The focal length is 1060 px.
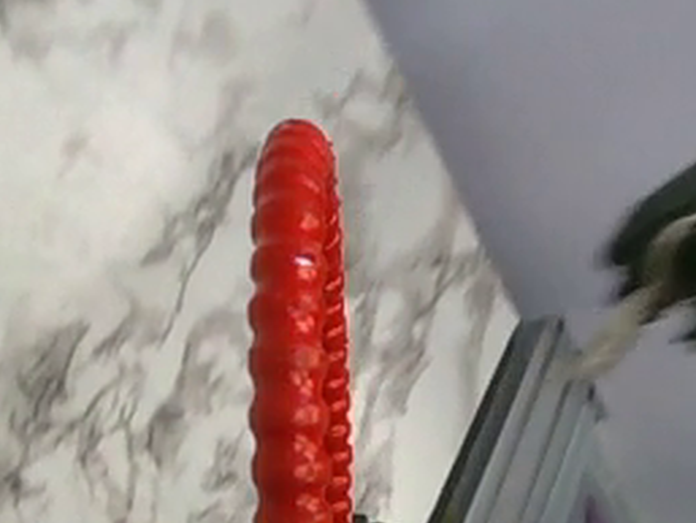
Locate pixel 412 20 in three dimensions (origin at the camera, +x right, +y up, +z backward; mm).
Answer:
(38, 136, -632)

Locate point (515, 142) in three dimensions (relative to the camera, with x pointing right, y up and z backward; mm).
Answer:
(101, 70, -652)

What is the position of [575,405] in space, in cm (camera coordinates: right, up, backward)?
(15.6, -9.8, -71.7)

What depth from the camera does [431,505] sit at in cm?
54.9

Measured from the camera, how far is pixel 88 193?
403 mm

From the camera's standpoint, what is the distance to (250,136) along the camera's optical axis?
19.50 inches

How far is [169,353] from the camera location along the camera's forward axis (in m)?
0.417

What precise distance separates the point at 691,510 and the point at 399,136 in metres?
0.370

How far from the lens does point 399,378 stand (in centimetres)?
55.2

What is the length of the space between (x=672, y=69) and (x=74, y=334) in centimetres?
37.5

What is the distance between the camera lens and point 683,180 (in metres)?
0.177

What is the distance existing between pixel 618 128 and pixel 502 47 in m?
0.082

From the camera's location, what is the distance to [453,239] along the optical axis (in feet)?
2.090

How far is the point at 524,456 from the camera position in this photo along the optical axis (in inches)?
25.35

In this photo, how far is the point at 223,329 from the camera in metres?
0.447

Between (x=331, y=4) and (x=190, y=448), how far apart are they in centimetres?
27.0

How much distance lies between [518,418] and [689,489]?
0.188 meters

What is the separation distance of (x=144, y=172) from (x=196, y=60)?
0.069 meters
